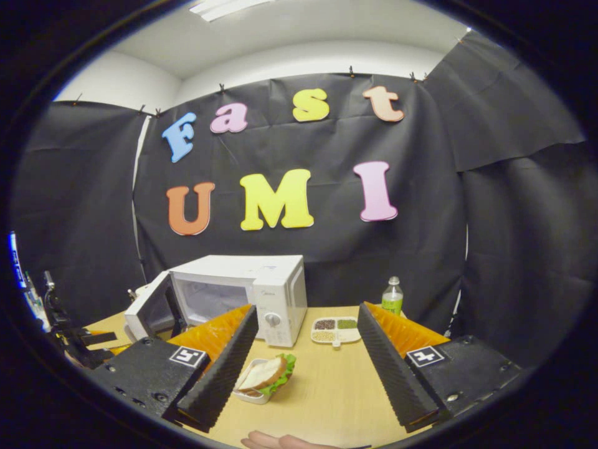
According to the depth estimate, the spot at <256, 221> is 902 mm from the camera.
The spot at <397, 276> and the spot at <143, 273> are 1330 mm apart.
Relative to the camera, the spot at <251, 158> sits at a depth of 908 mm.
